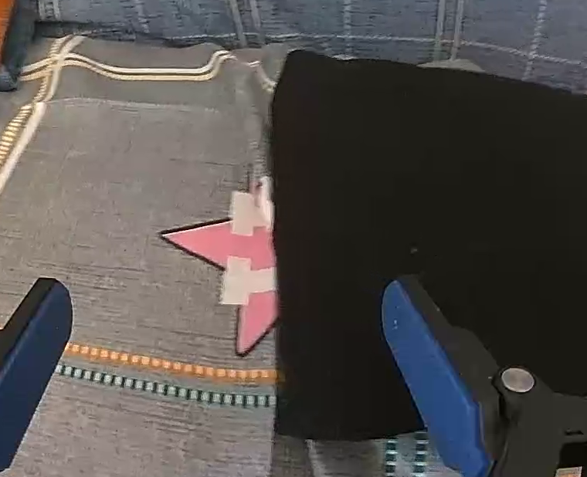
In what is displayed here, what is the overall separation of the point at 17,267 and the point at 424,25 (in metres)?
0.304

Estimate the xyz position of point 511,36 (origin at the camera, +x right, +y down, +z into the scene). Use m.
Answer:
(0.171, -0.144, 0.309)

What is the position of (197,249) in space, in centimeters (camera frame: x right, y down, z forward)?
(-4.2, 0.5, 20.7)

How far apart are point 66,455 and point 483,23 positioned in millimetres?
360

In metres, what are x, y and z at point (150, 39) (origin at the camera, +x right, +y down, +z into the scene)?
(-0.103, -0.144, 0.313)

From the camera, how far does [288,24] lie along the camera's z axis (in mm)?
311

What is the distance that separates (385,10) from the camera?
0.303 meters

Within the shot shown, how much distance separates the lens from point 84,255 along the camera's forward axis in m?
0.200

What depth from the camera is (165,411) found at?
0.160 m

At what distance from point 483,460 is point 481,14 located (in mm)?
324

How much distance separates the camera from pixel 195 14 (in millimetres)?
304

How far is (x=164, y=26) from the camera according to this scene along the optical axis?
309 millimetres

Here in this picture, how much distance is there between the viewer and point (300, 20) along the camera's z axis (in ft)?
1.013

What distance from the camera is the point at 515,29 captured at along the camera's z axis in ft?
1.004

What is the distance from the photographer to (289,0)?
0.299 meters
